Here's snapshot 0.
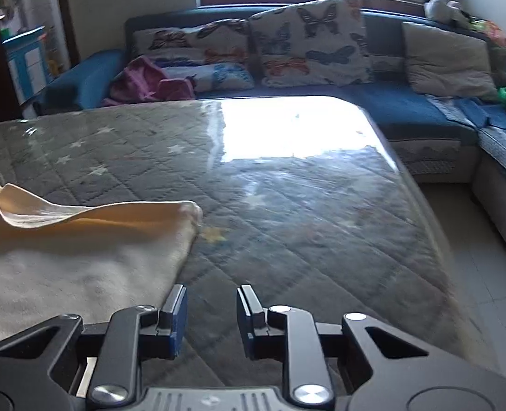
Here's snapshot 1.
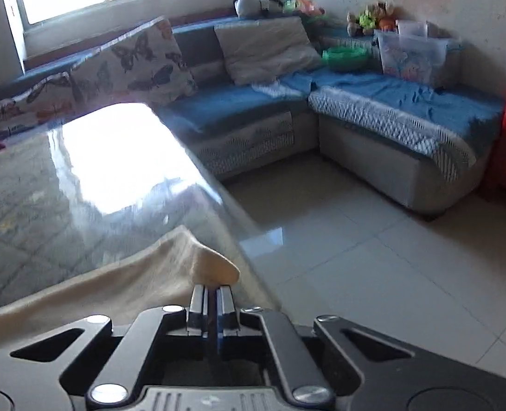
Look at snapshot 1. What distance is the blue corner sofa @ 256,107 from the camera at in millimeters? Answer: Maybe 1489mm.
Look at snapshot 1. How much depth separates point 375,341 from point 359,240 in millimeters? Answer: Point 359,240 is 1141mm farther back.
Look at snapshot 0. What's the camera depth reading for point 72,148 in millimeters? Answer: The depth is 431mm.
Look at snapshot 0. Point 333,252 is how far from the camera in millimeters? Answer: That's 273mm.
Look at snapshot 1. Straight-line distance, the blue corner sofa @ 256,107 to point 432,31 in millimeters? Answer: Best guess: 968mm.
